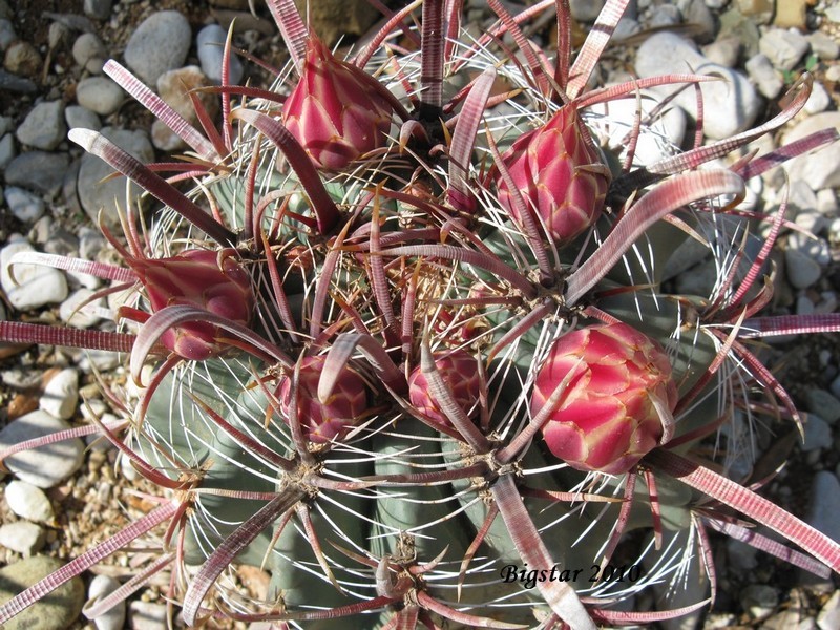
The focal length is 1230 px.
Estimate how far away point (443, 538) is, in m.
0.268
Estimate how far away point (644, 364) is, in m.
0.241
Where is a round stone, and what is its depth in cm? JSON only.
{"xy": [159, 45], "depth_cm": 39.9}
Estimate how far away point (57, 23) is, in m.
0.407
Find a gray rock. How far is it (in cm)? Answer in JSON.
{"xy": [717, 95], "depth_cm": 37.7}
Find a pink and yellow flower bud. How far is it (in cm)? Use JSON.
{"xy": [605, 397], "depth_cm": 23.9}
